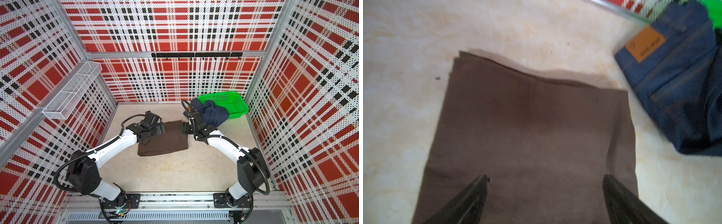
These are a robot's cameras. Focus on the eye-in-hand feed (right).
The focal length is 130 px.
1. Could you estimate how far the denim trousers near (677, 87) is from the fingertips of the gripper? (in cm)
The gap from the gripper tips to the denim trousers near (677, 87) is around 34.5 centimetres.
